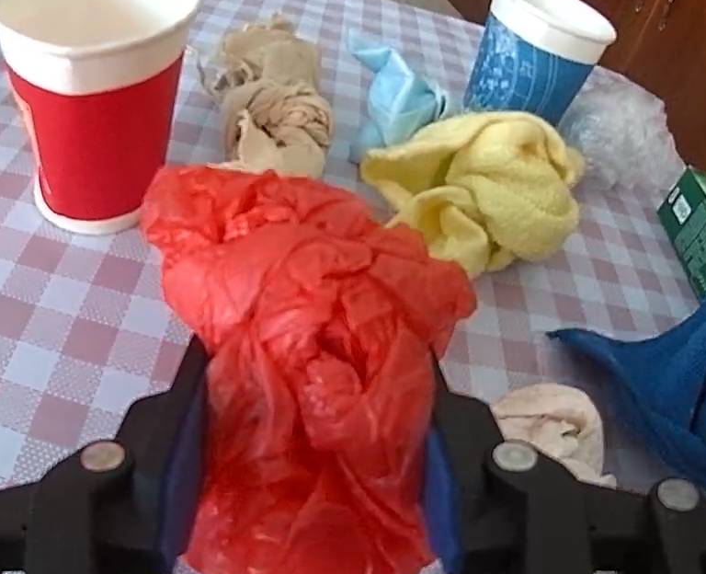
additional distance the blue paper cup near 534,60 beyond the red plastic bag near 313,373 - 15 centimeters
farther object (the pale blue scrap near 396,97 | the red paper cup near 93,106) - the pale blue scrap
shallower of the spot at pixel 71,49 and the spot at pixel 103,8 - the spot at pixel 71,49
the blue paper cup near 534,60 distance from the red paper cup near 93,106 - 20 centimeters
